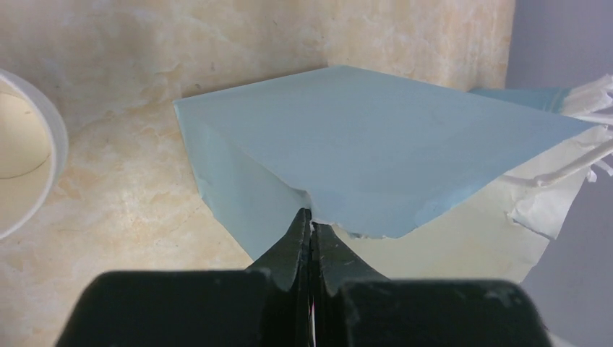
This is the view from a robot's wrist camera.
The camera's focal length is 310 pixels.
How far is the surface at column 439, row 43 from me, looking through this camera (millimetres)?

about 513 mm

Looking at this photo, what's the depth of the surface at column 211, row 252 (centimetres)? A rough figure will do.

about 38 cm

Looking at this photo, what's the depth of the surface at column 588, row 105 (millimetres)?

about 424 mm

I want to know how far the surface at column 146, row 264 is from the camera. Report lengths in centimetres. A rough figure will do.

about 34 cm

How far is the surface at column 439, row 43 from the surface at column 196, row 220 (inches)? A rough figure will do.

about 18 in

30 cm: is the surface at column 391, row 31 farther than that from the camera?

yes

